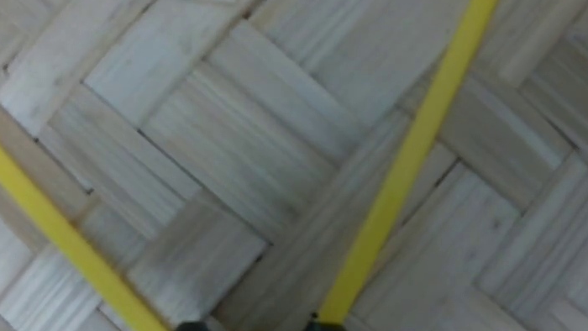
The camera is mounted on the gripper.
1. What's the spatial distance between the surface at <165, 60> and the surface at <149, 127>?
Around 0.5 inches.
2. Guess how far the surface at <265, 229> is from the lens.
Around 4.9 inches.
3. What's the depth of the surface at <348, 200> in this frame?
Around 5.0 inches.
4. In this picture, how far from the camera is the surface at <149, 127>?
Around 5.0 inches.
